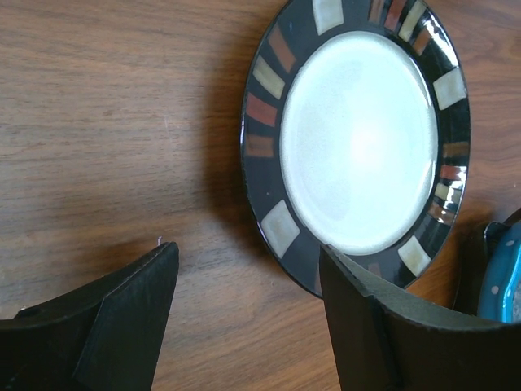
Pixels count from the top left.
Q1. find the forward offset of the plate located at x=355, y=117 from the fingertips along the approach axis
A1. Around 113 mm.

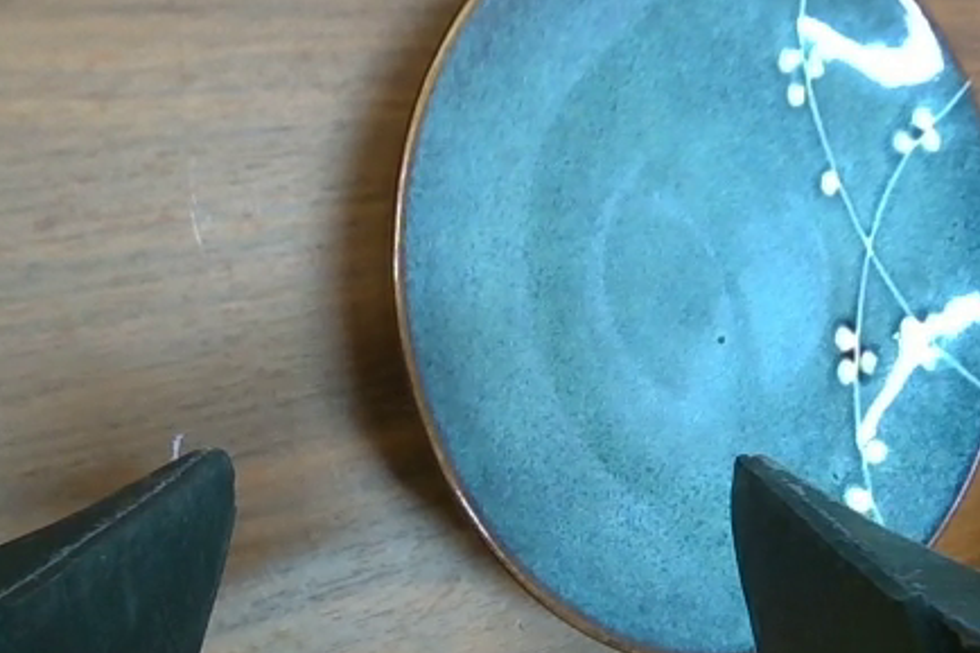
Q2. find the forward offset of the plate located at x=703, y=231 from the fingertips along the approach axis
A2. Around 105 mm.

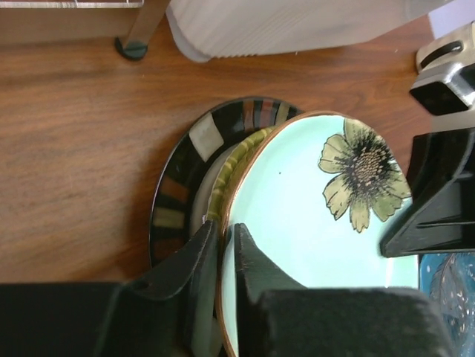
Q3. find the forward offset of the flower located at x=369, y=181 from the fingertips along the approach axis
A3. Around 71 mm.

